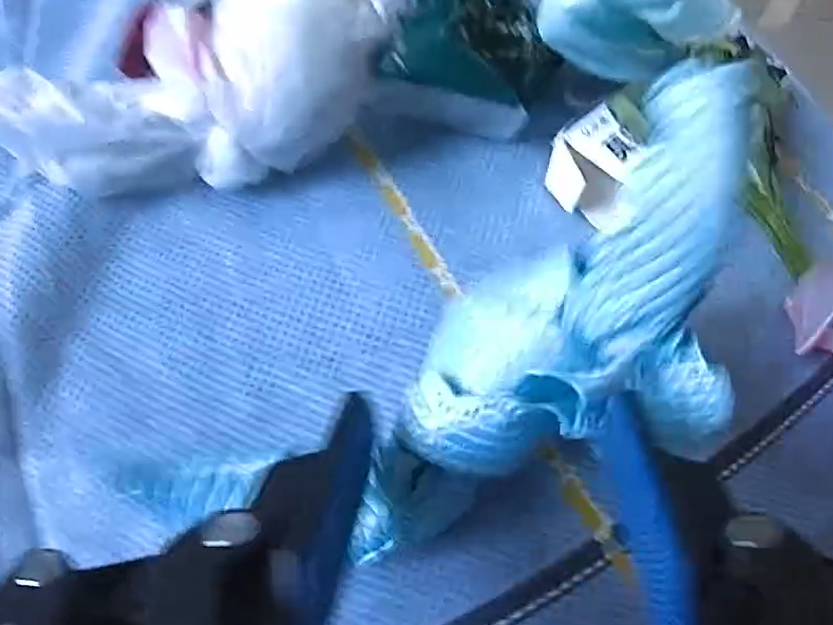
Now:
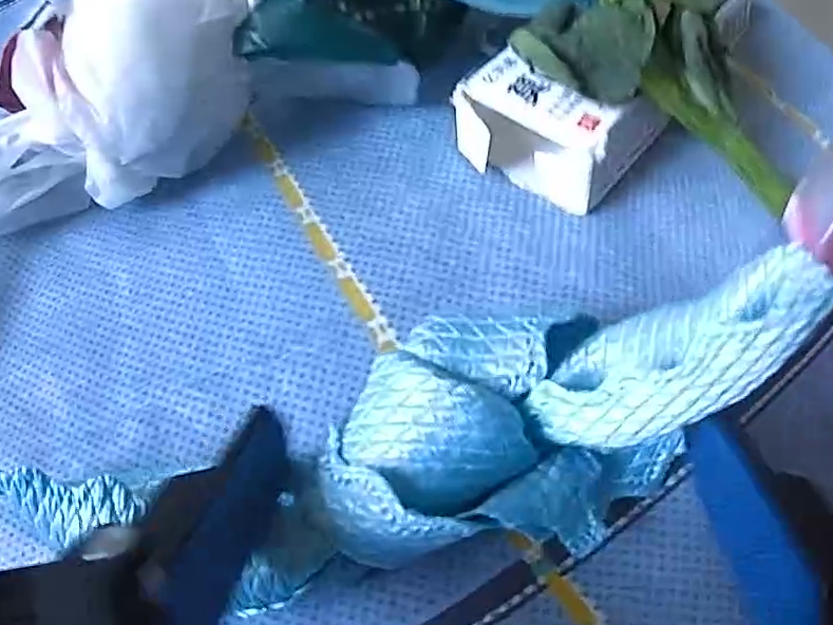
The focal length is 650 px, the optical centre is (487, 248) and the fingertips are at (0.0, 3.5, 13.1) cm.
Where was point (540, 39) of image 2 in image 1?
[634, 105]
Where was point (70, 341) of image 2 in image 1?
[174, 311]
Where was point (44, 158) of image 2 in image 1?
[162, 130]
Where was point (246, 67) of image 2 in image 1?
[374, 82]
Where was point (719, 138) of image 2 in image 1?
[763, 213]
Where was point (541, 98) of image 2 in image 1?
[629, 157]
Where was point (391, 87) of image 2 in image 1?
[493, 123]
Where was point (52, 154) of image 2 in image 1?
[170, 128]
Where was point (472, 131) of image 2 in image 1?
[565, 175]
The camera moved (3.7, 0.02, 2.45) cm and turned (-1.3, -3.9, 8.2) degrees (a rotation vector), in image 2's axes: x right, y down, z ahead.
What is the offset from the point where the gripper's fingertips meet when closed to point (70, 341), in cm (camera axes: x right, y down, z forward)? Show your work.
Same point in image 1: (174, 311)
Lens distortion: too large to triangulate
Depth by eye ~ 14.1 cm
Right of the camera ~ -10.7 cm
Down from the camera ~ 2.4 cm
Offset = (right, down, depth) - fingertips = (-10.7, 2.4, 14.1) - (0.0, 3.5, 13.1) = (-10.7, -1.1, 1.0) cm
Would the fingertips close on that exact spot? no
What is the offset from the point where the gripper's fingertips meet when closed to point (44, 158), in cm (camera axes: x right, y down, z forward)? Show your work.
Same point in image 1: (162, 130)
Lens distortion: too large to triangulate
Depth by eye ~ 14.5 cm
Right of the camera ~ -12.0 cm
Down from the camera ~ -2.4 cm
Offset = (right, down, depth) - fingertips = (-12.0, -2.4, 14.5) - (0.0, 3.5, 13.1) = (-12.0, -5.9, 1.4) cm
Would the fingertips close on that exact spot? no
